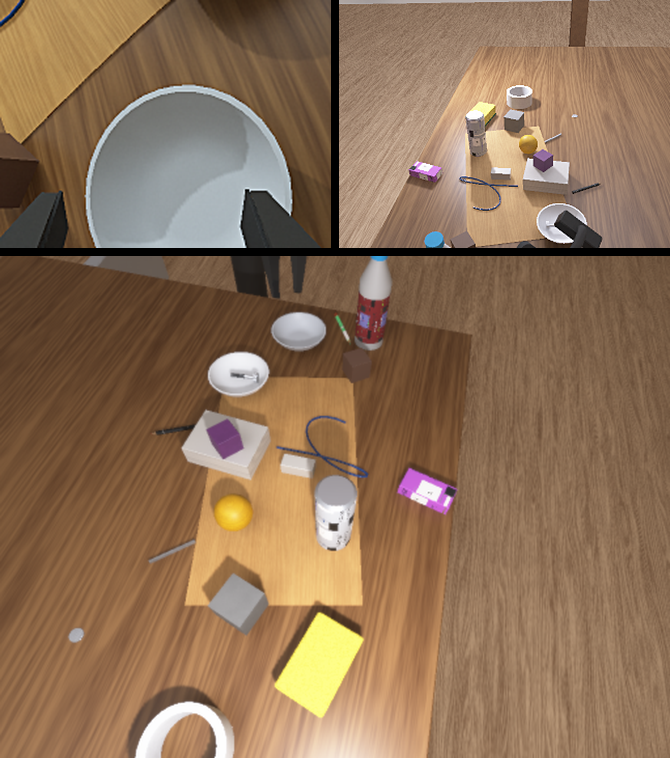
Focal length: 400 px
* **range to the surface at (202, 169):** 21 centimetres
* **d(the surface at (69, 205), the bowl @ (181, 195)):** 8 centimetres
* **which farther the bowl @ (181, 195) vs the surface at (69, 205):** the surface at (69, 205)
* **closer to camera (the surface at (71, 237) vs the surface at (230, 132)):** the surface at (230, 132)
* **shallower of the surface at (20, 154) and the surface at (98, 222):** the surface at (98, 222)
